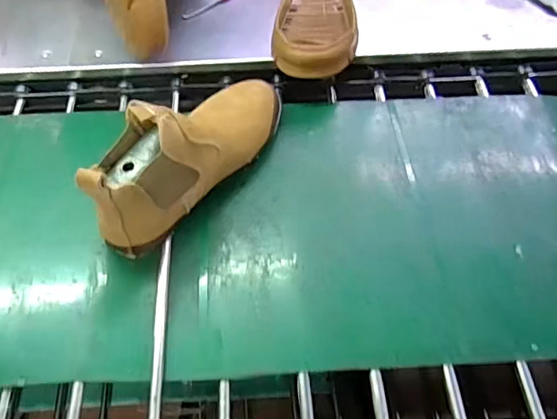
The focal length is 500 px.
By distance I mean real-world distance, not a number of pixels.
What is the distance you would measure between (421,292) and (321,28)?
389 mm

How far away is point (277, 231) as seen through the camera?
565 millimetres

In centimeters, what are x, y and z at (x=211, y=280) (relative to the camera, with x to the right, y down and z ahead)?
(-7.1, 7.5, 53.1)

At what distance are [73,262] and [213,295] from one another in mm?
155

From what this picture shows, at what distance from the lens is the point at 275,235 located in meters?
0.56

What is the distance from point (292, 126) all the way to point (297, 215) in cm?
13.6

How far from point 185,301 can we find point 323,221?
0.577 ft

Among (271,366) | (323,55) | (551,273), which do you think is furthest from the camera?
(323,55)

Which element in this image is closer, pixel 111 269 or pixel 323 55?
pixel 111 269

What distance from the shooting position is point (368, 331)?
0.50 m

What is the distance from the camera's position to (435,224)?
1.883 feet

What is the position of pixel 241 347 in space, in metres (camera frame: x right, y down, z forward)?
(-0.037, 0.135, 0.497)

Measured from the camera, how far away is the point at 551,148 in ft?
2.09

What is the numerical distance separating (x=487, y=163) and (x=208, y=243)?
0.35m

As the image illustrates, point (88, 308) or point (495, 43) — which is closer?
point (88, 308)

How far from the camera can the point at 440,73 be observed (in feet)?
2.31

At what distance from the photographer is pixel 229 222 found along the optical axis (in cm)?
57.2

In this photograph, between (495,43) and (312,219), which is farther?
(495,43)

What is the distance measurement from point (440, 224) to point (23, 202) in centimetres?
47.9

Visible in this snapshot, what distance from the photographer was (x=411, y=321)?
20.14 inches

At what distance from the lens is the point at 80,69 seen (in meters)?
0.68

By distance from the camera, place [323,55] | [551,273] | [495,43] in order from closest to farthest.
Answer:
1. [551,273]
2. [323,55]
3. [495,43]

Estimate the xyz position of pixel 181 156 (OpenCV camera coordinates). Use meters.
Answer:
(-0.095, -0.052, 0.482)
